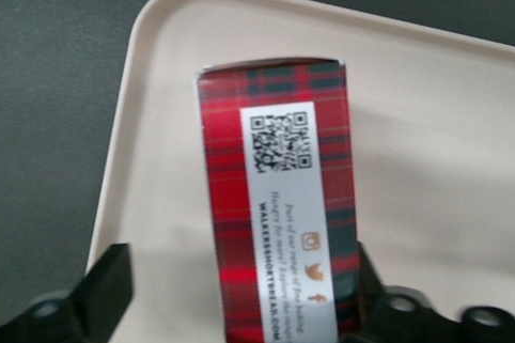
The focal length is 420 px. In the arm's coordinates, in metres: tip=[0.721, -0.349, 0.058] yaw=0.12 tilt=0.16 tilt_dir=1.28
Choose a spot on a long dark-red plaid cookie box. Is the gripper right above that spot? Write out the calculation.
Long dark-red plaid cookie box: pixel (281, 208)
Going straight down, the gripper lands at: (232, 249)
Gap right in the picture ≈ 0.013 m
Gap up in the picture ≈ 0.028 m
Picture right, in the arm's axes = (cos(yaw), sin(yaw)) = (cos(0.12), sin(0.12)) = (0.993, 0.120)
Picture up, in the arm's axes = (-sin(yaw), cos(yaw)) = (-0.120, 0.993)
Move = gap right × picture right + gap up × picture up = 0.013 × (0.993, 0.120) + 0.028 × (-0.120, 0.993) = (0.010, 0.029) m
New position = tip + move = (0.721, -0.349) + (0.010, 0.029) = (0.731, -0.320) m
Distance to move = √(0.010² + 0.029²) = 0.031 m
Lined up (within 0.02 m)? 0.031 ≥ 0.02, so no
